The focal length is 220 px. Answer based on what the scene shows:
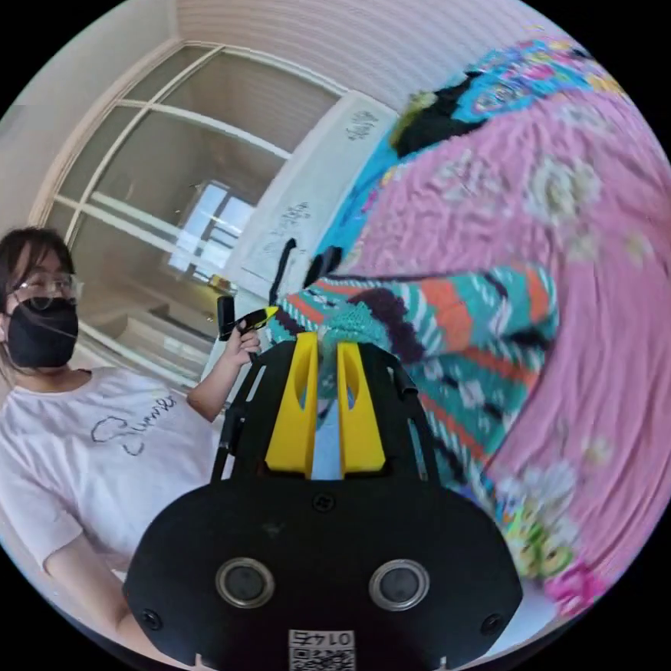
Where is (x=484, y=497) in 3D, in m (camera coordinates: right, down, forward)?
(0.182, 0.193, 0.180)

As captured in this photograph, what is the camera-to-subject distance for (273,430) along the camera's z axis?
67 mm

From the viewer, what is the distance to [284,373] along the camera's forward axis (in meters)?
0.089

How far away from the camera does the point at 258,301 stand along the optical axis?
4.552 ft

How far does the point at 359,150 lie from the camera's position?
46.90 inches

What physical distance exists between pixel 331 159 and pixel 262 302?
3.601ft

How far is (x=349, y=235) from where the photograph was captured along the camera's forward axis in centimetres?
95.3

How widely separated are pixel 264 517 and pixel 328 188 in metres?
1.546

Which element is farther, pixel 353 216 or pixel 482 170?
pixel 353 216

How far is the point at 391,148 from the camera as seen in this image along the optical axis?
0.971 m

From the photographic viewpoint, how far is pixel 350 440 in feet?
0.217

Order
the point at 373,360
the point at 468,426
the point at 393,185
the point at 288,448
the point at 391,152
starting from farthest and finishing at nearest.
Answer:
the point at 391,152 → the point at 393,185 → the point at 468,426 → the point at 373,360 → the point at 288,448

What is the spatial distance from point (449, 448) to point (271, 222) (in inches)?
54.42

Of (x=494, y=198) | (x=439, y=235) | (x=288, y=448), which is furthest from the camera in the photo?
(x=439, y=235)

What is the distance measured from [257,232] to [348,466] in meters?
1.397

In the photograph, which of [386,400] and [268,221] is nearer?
[386,400]

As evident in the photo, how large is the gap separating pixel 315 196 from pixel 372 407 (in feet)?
4.796

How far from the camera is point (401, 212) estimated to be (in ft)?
1.916

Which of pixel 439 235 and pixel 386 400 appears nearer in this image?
pixel 386 400

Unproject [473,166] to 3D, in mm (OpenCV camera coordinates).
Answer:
(339, -400, 360)

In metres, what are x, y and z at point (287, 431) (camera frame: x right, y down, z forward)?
(-0.016, 0.033, 0.068)

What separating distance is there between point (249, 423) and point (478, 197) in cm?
53.0

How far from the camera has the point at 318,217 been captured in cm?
124.8
